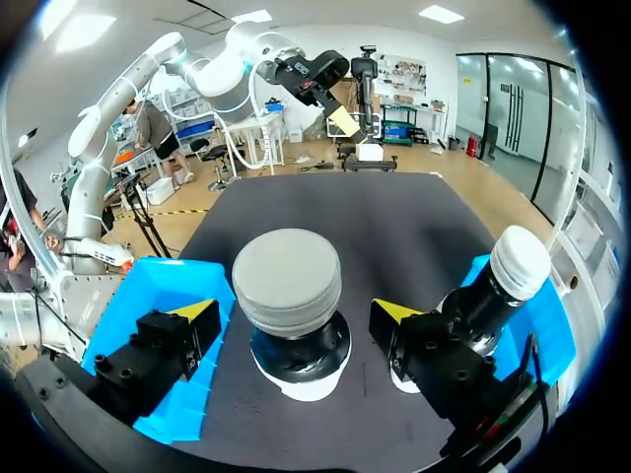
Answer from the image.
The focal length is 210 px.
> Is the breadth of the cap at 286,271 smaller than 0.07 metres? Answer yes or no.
yes
